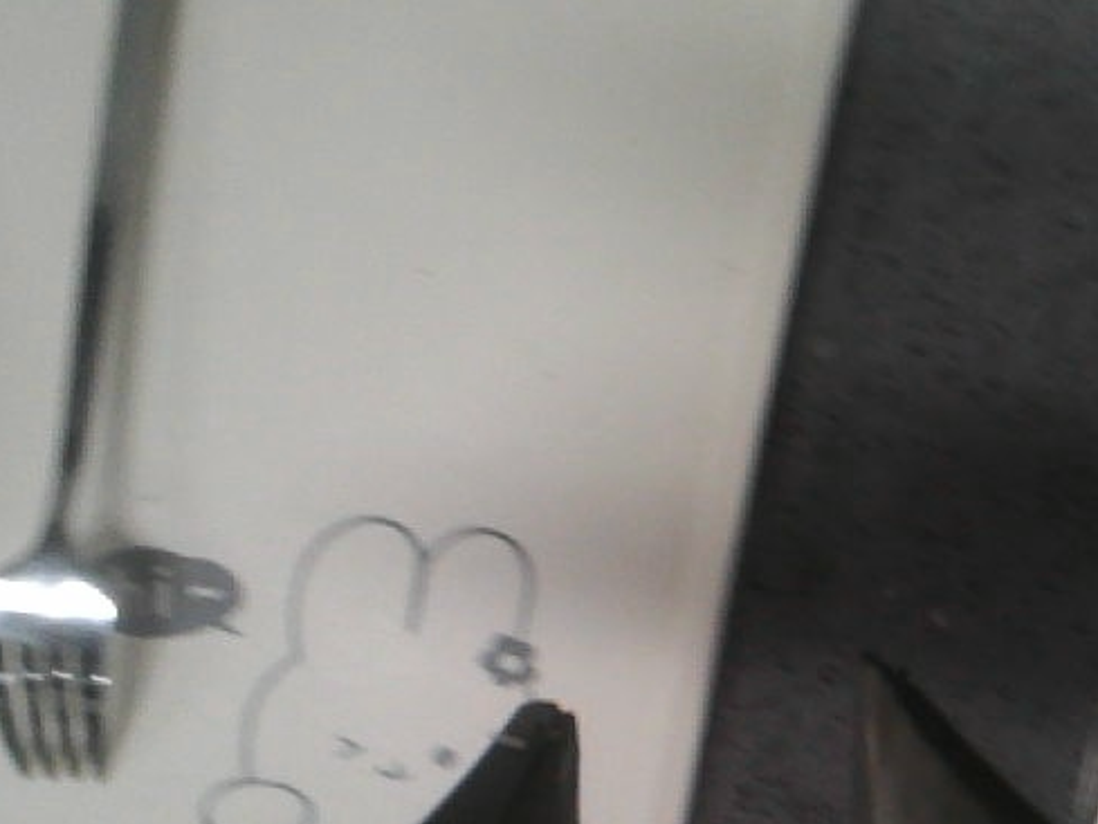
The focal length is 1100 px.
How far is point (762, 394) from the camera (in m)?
0.223
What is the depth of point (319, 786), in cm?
22.8
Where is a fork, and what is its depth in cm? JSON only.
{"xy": [52, 611], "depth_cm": 22.2}
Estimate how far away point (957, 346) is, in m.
0.236
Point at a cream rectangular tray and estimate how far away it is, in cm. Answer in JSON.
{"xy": [477, 214], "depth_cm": 22.6}
